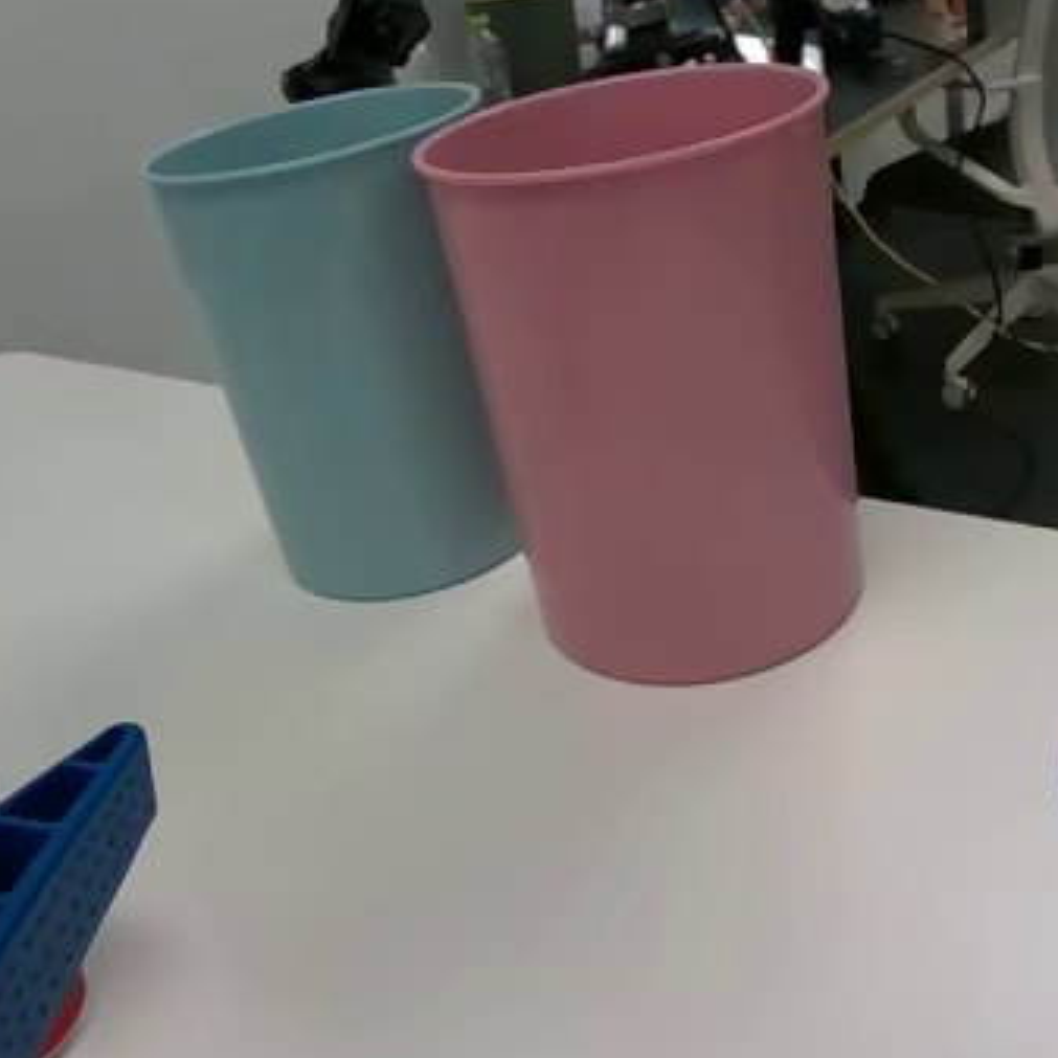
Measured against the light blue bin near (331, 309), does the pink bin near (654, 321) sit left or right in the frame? right
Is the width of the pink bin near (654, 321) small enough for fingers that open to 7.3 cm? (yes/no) No
